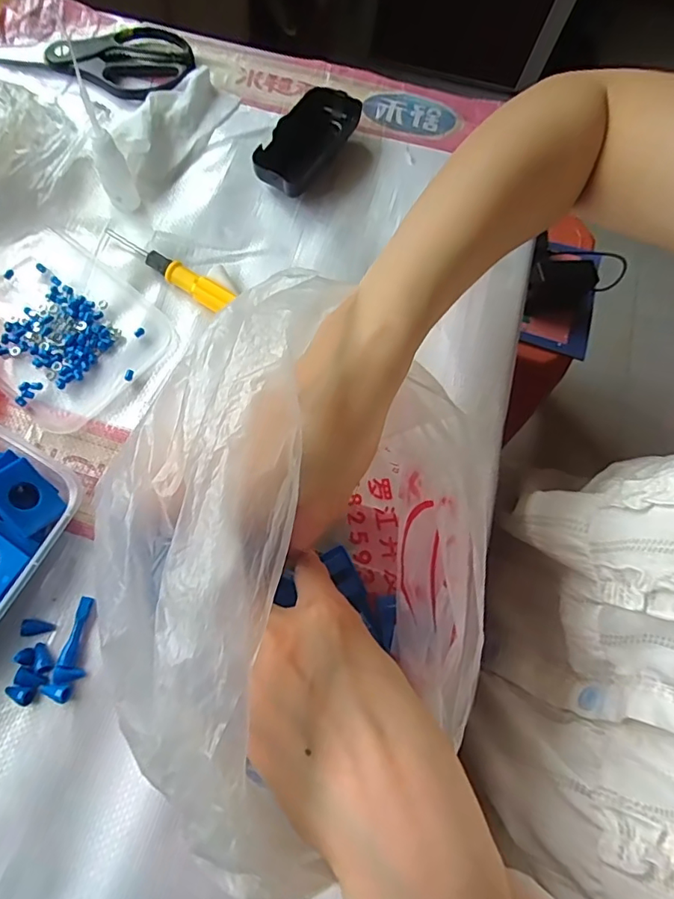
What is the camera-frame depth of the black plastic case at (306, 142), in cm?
42.7
